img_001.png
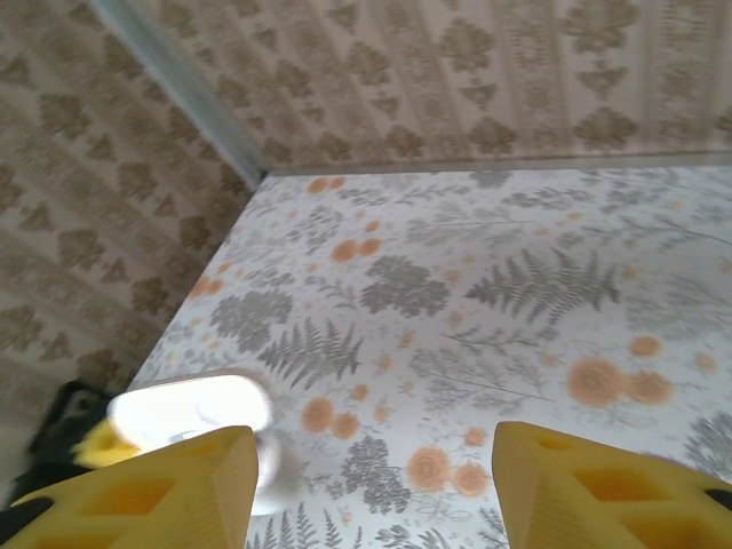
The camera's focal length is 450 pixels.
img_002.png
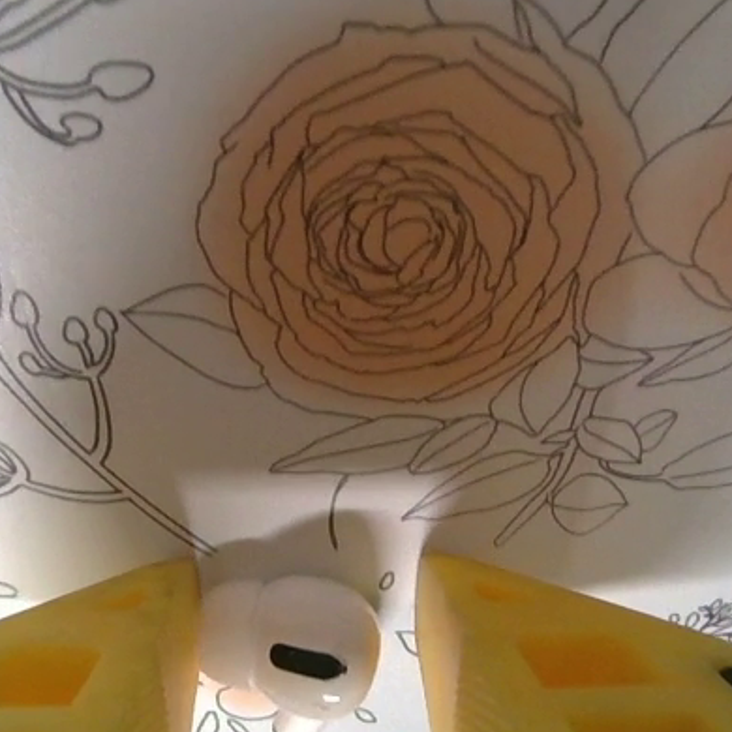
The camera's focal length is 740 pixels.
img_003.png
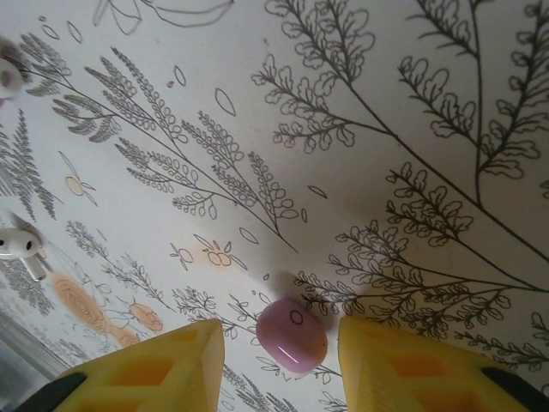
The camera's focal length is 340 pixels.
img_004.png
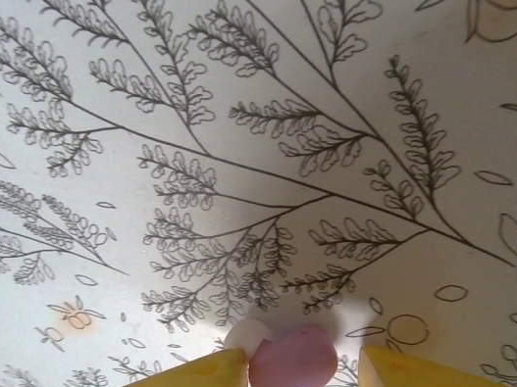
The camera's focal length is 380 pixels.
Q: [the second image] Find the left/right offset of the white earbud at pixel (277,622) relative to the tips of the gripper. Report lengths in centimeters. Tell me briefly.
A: Something like 0.4 cm left.
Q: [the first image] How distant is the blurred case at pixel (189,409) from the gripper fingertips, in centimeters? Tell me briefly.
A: The fingertips are 8.1 cm from the blurred case at pixel (189,409).
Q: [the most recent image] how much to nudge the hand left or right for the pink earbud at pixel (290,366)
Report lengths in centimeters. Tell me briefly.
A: Probably 0.3 cm left.
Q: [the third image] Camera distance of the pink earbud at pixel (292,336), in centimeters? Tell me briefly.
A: The pink earbud at pixel (292,336) sits about 9.2 cm away.
